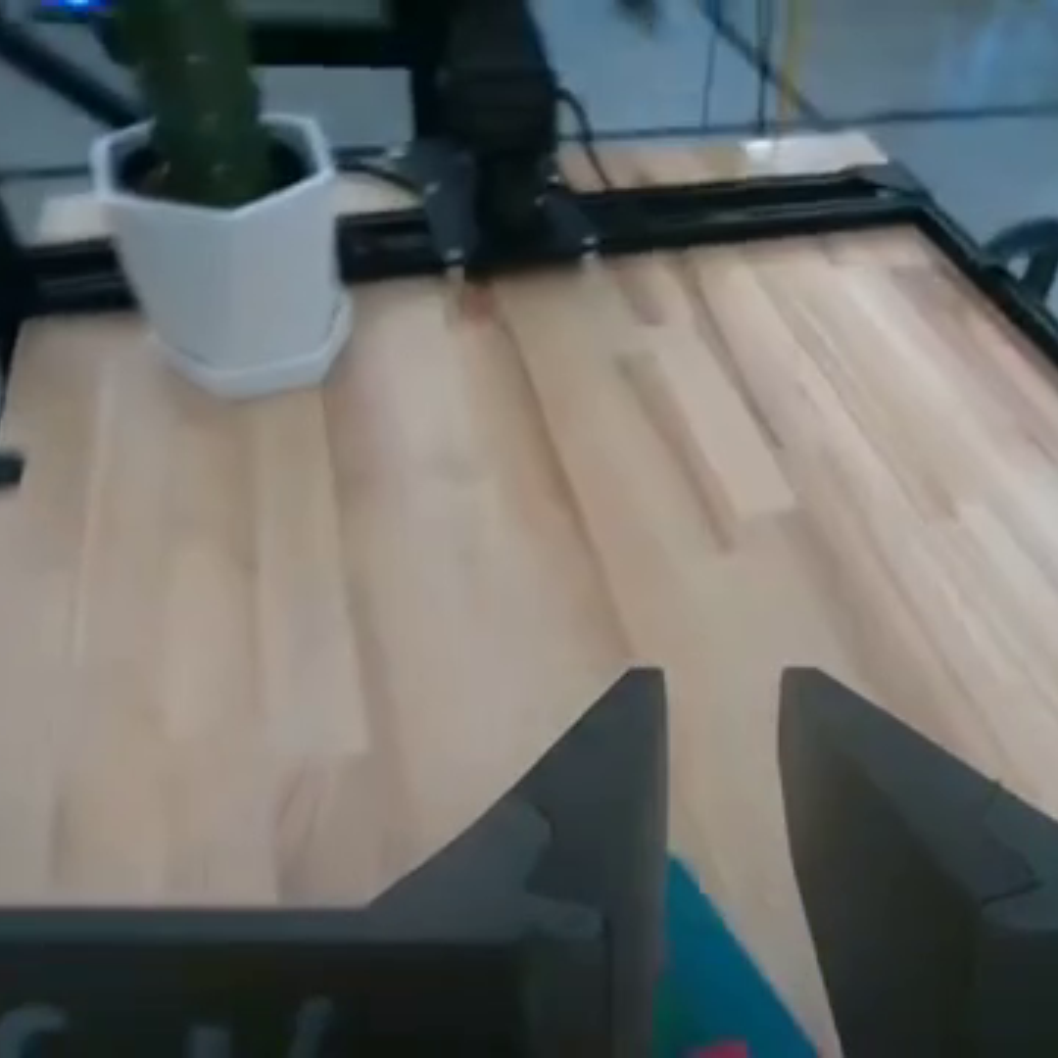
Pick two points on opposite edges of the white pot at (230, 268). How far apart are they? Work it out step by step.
True size ≈ 12.0 cm
Opposite edges: (125, 267), (333, 246)
Apparent size = √((333 - 125)² + (267 - 246)²) = 209 px
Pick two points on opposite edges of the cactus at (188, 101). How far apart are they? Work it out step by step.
True size ≈ 5.7 cm
Opposite edges: (151, 109), (255, 87)
Apparent size = √((255 - 151)² + (109 - 87)²) = 106 px
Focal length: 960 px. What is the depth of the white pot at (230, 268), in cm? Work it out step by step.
Distance from the camera = focal length · true size / apparent size = 960 · 12.0 / 209 = 55.1 cm
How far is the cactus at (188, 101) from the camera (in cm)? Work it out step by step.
Distance from the camera = focal length · true size / apparent size = 960 · 5.7 / 106 = 51.6 cm
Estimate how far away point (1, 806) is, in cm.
42.4
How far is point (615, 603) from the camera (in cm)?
53.0
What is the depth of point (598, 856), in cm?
6.4
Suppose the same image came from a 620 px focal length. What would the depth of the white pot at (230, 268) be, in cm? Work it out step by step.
Distance from the camera = focal length · true size / apparent size = 620 · 12.0 / 209 = 35.6 cm
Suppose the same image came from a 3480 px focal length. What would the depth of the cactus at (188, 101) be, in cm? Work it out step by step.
Distance from the camera = focal length · true size / apparent size = 3480 · 5.7 / 106 = 187.1 cm
